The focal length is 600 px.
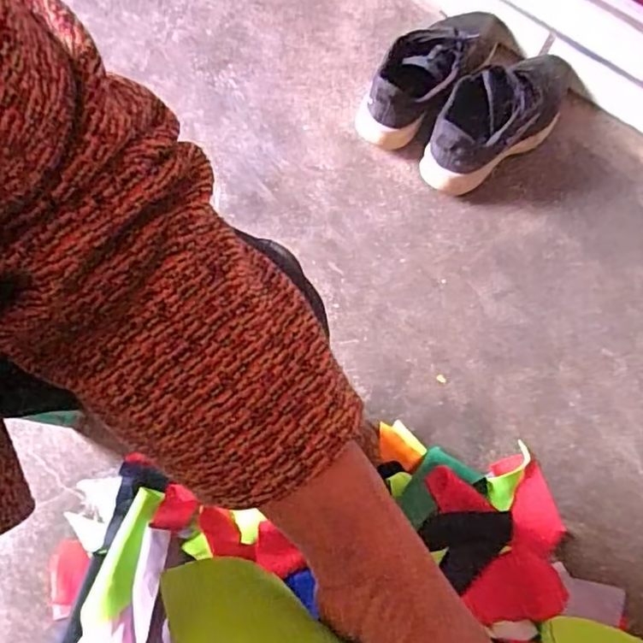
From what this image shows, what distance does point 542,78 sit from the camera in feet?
2.81

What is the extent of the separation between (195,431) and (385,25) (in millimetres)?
840

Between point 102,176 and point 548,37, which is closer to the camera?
point 102,176

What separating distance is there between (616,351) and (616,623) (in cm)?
31.8

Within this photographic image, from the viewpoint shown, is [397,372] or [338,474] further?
[397,372]

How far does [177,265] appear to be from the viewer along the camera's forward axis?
0.25 meters

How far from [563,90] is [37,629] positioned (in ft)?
3.19

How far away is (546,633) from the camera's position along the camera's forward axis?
2.113 ft

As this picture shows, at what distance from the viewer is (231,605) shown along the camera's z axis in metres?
0.27

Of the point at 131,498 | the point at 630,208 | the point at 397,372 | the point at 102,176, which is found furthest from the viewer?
the point at 630,208

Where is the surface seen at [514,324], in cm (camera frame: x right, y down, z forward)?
(25.1, 0.4, 78.4)

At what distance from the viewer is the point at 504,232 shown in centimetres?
82.4

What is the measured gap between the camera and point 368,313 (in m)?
0.78

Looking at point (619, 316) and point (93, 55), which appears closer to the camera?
point (93, 55)

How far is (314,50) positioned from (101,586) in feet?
2.55

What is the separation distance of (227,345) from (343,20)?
828 millimetres

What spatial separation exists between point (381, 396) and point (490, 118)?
0.38 m

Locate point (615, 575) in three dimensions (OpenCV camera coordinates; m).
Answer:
(0.337, 0.292, 0.690)

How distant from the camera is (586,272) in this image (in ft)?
2.65

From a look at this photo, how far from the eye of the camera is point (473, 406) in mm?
745

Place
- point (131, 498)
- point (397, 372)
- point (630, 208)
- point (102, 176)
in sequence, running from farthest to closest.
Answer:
1. point (630, 208)
2. point (397, 372)
3. point (131, 498)
4. point (102, 176)

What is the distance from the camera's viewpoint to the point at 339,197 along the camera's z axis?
0.83 m

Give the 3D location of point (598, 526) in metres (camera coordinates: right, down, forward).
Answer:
(0.325, 0.240, 0.705)
